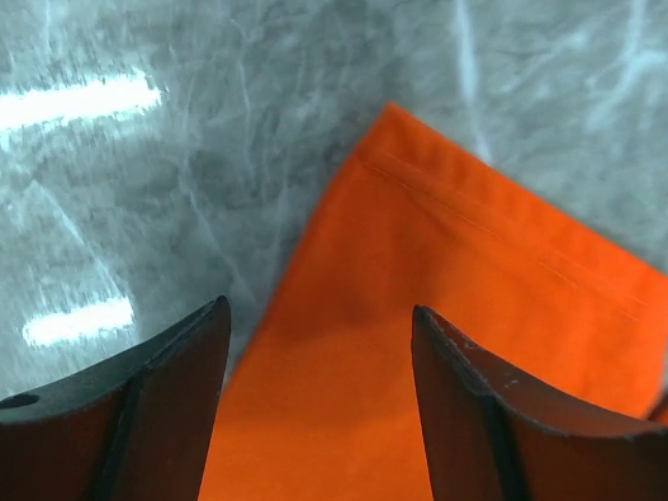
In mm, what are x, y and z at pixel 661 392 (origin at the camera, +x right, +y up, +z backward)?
(148, -64, -220)

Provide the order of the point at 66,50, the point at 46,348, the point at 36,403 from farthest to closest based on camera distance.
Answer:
the point at 46,348 > the point at 66,50 > the point at 36,403

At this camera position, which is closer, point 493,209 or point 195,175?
point 195,175

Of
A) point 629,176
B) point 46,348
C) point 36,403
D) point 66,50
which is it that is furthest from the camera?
point 629,176

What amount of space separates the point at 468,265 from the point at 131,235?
0.357 ft

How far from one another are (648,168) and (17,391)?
0.23 meters

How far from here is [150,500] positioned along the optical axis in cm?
9.0

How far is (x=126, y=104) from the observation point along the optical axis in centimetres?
13.3

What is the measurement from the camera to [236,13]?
0.13 metres

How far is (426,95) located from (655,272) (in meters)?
0.12

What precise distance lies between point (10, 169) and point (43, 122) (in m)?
0.02

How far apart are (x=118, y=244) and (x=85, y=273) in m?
0.01

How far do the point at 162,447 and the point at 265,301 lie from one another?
0.226ft

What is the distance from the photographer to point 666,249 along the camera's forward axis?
193 mm

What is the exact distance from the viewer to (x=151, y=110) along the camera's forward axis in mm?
135

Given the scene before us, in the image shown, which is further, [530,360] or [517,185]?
[530,360]

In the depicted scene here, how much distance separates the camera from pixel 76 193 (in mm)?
137

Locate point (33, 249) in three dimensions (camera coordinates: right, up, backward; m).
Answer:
(-0.084, 0.000, -0.139)

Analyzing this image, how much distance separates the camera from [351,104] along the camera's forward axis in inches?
5.78

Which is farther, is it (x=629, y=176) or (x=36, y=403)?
(x=629, y=176)

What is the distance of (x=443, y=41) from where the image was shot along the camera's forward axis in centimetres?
14.7

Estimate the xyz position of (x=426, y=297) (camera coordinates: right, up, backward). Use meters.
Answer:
(0.032, -0.016, -0.171)

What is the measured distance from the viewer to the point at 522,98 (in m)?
0.16
